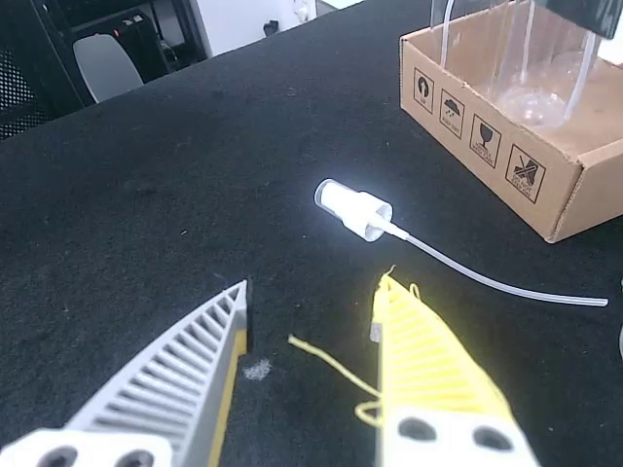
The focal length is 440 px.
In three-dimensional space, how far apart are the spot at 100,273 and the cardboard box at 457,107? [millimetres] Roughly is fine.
approx 267 mm
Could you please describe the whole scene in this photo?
A two-fingered gripper, with one pale grey ribbed finger and one yellow ribbed finger, reaches over a black, fabric-like surface. A white spray pump top with a thin tube lies ahead of it, and an open cardboard box holding clear items stands at the upper right. A loose yellow strand trails near the yellow finger.
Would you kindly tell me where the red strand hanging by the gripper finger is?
The strand is yellow, not red; it's between the fingers, beside the right one.
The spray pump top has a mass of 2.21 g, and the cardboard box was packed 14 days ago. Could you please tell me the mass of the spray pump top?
2.21 g
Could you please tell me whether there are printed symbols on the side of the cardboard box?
Yes, there are.
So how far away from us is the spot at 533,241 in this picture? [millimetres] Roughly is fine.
The camera is 259 mm from the spot at 533,241.
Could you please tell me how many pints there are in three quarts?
There are six pints in three quarts.
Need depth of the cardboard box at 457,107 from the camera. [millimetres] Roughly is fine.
Approximately 304 mm.
